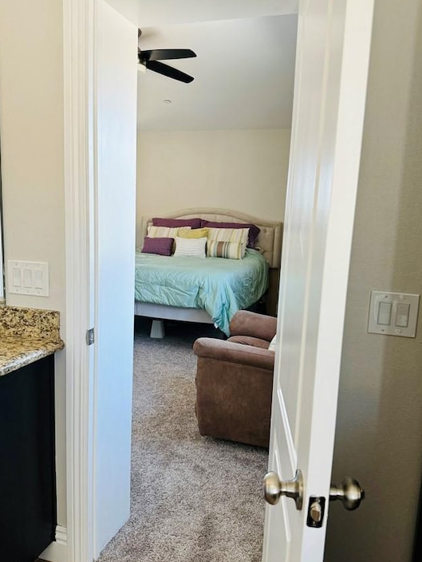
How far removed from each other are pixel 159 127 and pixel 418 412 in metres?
5.55

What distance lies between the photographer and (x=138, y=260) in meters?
5.10

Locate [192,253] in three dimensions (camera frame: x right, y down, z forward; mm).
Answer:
(-230, -347, 5595)

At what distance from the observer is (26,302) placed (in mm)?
1650

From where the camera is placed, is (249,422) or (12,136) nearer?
(12,136)

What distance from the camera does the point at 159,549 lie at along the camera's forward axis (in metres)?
1.81

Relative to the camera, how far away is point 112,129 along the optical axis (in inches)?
64.0

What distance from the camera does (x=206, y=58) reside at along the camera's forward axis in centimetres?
409

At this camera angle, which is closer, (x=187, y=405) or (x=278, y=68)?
(x=187, y=405)

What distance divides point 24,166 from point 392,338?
1.35 m

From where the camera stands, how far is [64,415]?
65.1 inches

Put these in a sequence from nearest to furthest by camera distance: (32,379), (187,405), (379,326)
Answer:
(379,326)
(32,379)
(187,405)

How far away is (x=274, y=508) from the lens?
3.89 feet

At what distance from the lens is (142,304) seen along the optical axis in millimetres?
4534

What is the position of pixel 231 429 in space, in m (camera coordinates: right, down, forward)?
(0.12, 0.87, 2.60)

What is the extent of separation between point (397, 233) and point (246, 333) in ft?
6.82

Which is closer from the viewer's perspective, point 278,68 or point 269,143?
point 278,68

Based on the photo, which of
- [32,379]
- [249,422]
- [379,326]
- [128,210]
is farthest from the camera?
[249,422]

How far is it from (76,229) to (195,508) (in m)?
1.42

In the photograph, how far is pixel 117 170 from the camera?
5.54ft

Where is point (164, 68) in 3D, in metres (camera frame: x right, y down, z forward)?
(-0.38, -1.73, 3.68)

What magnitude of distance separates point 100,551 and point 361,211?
1627 millimetres

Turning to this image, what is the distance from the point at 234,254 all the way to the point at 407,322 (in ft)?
13.9
